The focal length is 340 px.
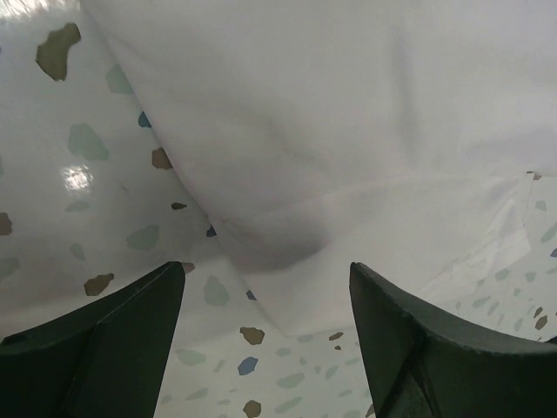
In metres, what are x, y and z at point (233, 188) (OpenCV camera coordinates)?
(-0.023, -0.011, 0.153)

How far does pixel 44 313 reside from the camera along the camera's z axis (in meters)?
0.152

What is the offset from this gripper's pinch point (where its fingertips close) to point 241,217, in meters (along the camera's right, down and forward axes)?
(-0.012, -0.022, 0.013)

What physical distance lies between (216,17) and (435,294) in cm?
21.9

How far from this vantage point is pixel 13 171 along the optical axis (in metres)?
0.123

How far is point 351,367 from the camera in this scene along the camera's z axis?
9.72 inches

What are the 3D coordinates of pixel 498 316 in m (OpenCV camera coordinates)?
(0.180, 0.088, 0.282)

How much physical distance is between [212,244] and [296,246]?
0.145 feet

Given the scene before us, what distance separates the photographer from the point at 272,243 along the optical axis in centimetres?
17.4

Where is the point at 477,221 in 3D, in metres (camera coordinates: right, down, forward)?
(0.125, 0.006, 0.217)

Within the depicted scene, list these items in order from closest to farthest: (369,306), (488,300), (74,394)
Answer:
1. (74,394)
2. (369,306)
3. (488,300)

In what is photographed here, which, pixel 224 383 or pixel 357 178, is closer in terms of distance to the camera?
pixel 357 178

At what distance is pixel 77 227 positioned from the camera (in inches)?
5.48

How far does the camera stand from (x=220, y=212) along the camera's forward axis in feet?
0.515

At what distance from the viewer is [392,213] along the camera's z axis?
0.627 ft

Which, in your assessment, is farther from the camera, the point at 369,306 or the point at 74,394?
the point at 369,306

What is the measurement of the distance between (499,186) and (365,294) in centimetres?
14.5

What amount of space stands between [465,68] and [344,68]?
0.065 metres

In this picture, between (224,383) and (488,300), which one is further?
(488,300)

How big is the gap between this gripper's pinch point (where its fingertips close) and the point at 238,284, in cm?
3.7

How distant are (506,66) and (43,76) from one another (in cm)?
20.4

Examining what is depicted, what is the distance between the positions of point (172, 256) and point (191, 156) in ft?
0.163

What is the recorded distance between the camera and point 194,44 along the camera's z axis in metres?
0.123

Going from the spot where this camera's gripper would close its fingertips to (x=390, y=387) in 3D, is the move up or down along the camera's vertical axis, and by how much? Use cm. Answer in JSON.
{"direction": "down", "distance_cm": 2.5}

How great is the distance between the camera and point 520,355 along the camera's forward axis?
0.145ft

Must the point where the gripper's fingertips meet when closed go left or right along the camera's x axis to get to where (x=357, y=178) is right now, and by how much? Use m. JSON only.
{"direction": "right", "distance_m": 0.045}

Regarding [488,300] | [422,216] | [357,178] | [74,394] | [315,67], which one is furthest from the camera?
[488,300]
